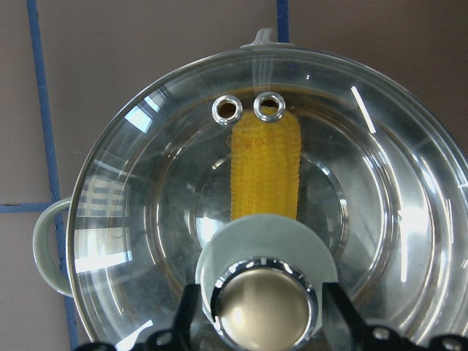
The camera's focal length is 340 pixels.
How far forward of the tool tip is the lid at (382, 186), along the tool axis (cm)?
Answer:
~9.7 cm.
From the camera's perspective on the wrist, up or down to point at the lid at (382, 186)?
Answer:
Up.
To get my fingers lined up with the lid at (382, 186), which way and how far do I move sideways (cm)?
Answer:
Right: 9.7 cm.
